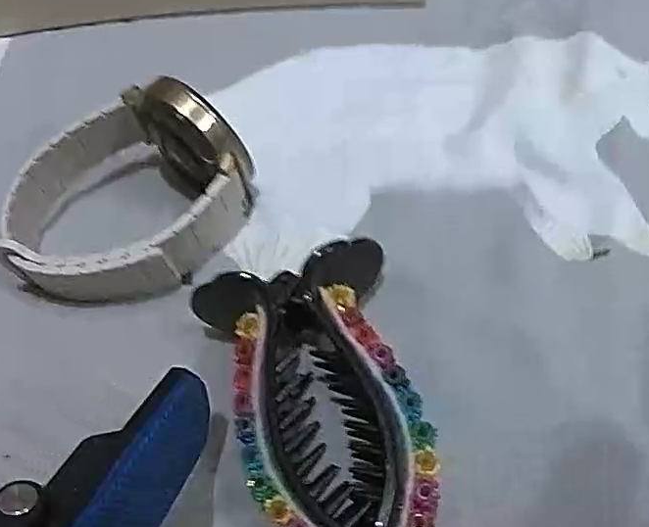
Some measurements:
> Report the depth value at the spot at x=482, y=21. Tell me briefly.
About 23 cm.
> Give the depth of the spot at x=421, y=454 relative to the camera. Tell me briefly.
Estimated at 11 cm.
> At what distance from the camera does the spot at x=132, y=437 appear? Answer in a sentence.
The depth is 9 cm.
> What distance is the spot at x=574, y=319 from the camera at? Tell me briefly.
About 14 cm.
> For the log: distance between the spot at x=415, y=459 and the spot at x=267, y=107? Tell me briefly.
Estimated: 14 cm.
